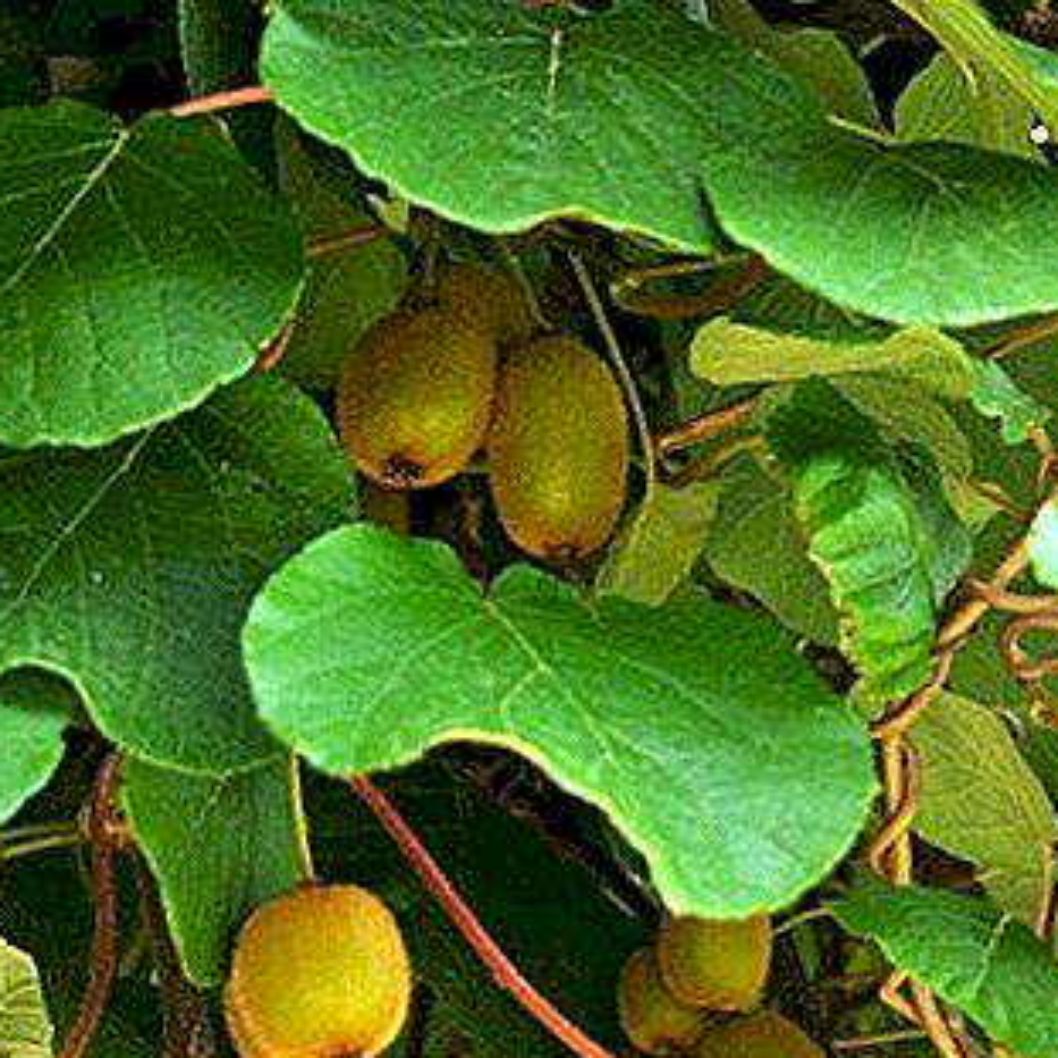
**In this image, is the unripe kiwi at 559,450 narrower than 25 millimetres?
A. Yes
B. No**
B.

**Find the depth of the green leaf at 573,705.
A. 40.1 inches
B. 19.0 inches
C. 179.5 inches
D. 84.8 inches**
A.

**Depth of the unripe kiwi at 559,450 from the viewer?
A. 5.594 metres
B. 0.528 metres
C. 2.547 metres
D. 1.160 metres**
D.

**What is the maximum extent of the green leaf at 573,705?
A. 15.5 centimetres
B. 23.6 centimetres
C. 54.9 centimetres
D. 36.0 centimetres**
A.

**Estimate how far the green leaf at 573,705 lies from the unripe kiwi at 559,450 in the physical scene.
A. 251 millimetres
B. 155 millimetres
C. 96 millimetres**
B.

